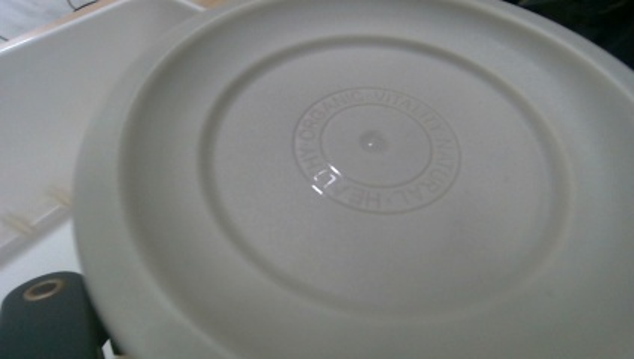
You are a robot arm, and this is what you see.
I'd like the distance from the camera to the spot at <24, 278>. Give it in cm. Leave out the unit.
18.4
I want to know how far the spot at <51, 202> is from the camera. Give it in cm. Leave out the unit.
19.8
In the actual world, the spot at <12, 235> is how far from the spot at <26, 262>? Give it in cm. Leave out the unit.
1.8
Please tell me the depth of the spot at <12, 235> as seen from the camera. Give it in cm. Leave out the unit.
18.9
Estimate the distance that separates the spot at <26, 226> and the spot at <53, 205>. Give it in cm. Leave out the unit.
1.7
From this vantage point, how far off is the spot at <53, 205>? Give it in cm. Leave out the unit.
19.8
